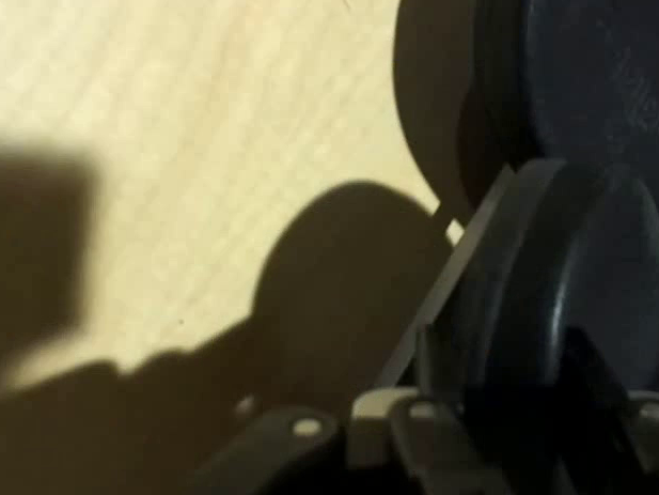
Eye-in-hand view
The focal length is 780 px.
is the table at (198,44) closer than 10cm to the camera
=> Nope
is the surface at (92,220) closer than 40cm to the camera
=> Yep
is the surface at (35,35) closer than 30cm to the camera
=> Yep
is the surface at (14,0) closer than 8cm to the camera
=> Nope
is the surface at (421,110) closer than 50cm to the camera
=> Yep
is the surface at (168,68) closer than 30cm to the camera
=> Yep
